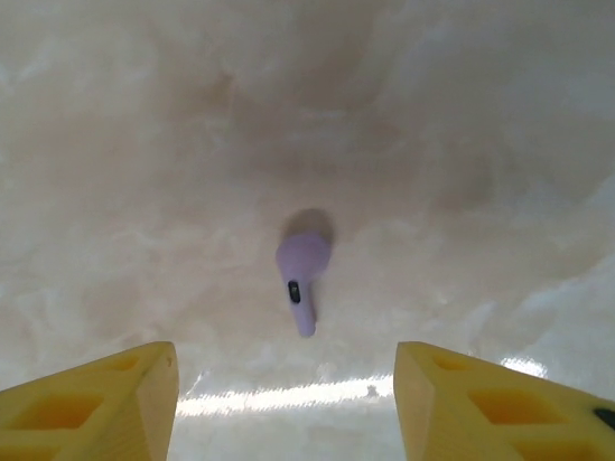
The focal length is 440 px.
The straight-line distance between the gripper tips and the purple earbud is 4 cm.
